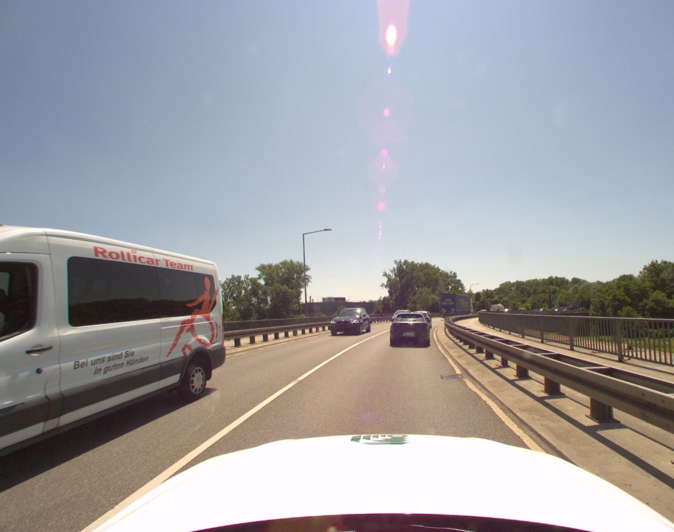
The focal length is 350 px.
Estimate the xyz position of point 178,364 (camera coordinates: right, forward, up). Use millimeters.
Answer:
(-2386, 5527, -1518)

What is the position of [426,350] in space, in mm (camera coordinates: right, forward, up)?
(3490, 12769, -3174)

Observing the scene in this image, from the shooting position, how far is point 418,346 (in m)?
14.1

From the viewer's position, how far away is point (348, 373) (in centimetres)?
807

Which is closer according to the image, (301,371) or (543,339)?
(301,371)

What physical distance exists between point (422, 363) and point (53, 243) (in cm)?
814

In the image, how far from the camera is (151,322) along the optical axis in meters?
5.08

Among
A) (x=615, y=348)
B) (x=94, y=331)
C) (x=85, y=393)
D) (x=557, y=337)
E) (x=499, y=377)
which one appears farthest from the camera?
(x=557, y=337)

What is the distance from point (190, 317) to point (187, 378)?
3.27 feet

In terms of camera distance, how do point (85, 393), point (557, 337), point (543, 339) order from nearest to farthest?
point (85, 393)
point (557, 337)
point (543, 339)

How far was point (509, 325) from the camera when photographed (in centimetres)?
1638

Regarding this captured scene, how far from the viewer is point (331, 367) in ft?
29.5

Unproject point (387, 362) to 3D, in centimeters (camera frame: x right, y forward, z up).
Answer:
(150, 969, -274)

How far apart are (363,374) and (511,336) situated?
10789mm

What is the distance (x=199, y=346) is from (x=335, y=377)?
3.00 metres

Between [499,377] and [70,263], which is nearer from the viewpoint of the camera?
[70,263]

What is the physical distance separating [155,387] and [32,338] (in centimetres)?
205

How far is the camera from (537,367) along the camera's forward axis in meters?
4.82

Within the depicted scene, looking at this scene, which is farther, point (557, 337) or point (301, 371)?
point (557, 337)

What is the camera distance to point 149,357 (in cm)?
494

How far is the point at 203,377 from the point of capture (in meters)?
6.28

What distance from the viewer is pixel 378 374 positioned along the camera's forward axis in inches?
311

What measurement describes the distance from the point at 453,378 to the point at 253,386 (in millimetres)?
4223
